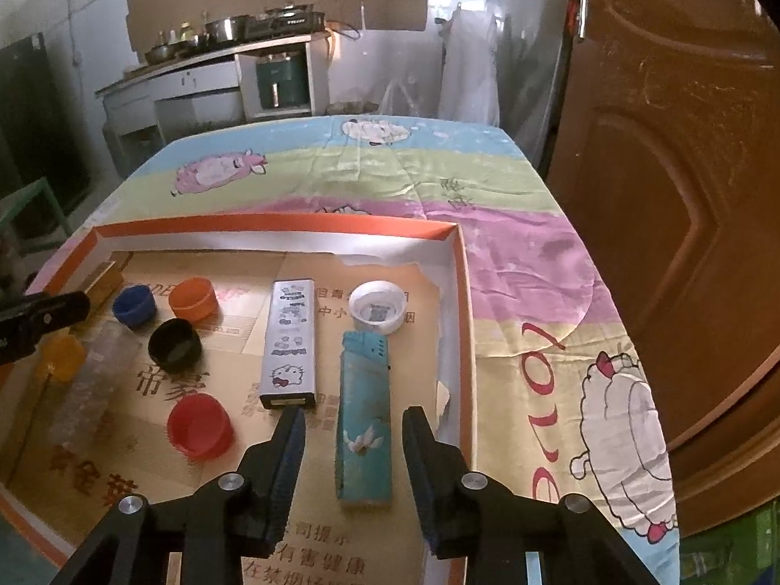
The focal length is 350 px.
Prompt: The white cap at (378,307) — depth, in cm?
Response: 18.3 cm from the camera.

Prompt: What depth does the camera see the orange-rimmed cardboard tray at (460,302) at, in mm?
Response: It's roughly 167 mm from the lens.

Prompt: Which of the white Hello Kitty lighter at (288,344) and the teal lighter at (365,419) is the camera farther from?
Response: The white Hello Kitty lighter lies farther out.

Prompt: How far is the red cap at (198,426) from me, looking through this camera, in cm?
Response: It's roughly 14.1 cm from the lens.

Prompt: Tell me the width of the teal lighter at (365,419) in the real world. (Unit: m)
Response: roughly 0.022 m

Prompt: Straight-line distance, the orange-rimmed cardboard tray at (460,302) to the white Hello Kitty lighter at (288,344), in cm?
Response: They're about 8.7 cm apart.

